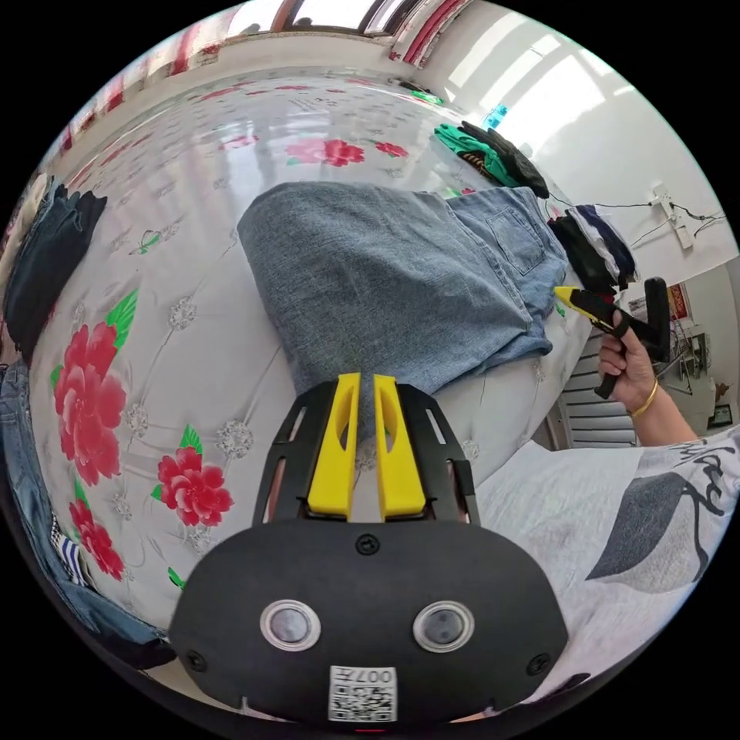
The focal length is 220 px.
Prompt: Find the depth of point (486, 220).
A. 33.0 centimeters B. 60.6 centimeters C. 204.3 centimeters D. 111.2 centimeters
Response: A

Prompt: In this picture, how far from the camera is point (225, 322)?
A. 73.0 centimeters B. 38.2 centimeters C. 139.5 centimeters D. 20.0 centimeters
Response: D

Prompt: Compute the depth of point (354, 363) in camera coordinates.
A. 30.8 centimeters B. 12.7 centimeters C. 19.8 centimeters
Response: C

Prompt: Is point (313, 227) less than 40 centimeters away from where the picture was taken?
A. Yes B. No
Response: A

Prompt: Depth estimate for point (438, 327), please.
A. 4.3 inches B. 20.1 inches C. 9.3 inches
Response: C

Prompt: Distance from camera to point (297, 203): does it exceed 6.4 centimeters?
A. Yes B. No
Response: A

